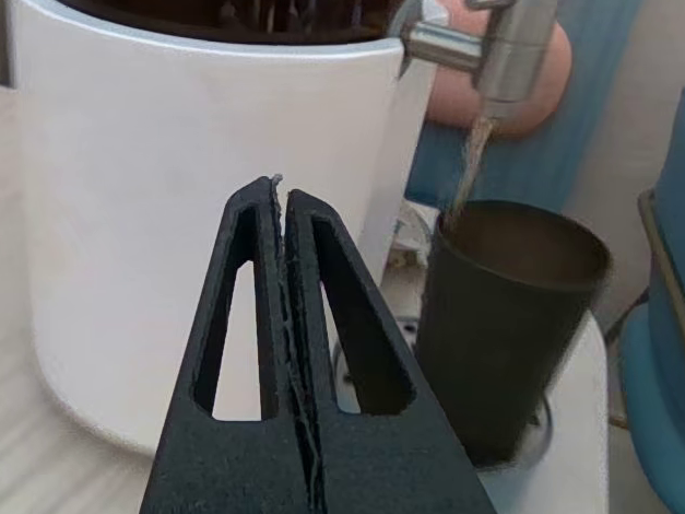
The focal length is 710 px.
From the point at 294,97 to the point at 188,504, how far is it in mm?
226

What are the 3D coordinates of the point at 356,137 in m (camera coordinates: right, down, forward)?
(0.005, -0.052, 0.312)

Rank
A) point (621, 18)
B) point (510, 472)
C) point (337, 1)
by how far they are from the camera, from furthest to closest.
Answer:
point (621, 18), point (510, 472), point (337, 1)

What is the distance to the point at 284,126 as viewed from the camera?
28.6 centimetres

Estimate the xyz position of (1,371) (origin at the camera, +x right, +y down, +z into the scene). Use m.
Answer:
(-0.220, 0.075, 0.432)

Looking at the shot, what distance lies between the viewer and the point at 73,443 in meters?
0.398

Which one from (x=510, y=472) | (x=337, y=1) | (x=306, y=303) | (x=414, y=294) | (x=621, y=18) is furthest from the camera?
(x=621, y=18)

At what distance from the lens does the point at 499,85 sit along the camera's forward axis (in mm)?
325

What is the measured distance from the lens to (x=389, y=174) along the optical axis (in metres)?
0.363

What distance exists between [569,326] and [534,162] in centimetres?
98.0

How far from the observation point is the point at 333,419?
85mm

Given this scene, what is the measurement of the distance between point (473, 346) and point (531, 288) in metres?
0.041

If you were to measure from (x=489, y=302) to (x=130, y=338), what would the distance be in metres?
0.169

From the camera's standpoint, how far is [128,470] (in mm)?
392

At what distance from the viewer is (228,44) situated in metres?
0.272

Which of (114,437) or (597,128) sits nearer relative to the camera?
(114,437)

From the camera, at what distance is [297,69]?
0.904 ft

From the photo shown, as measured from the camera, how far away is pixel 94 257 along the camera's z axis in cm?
31.9

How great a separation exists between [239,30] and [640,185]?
1.142 metres

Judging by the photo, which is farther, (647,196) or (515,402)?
(647,196)

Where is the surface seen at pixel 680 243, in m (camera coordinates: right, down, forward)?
(0.421, -0.019, 0.997)

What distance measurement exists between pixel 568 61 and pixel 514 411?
3.049 feet

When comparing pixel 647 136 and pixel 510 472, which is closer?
pixel 510 472
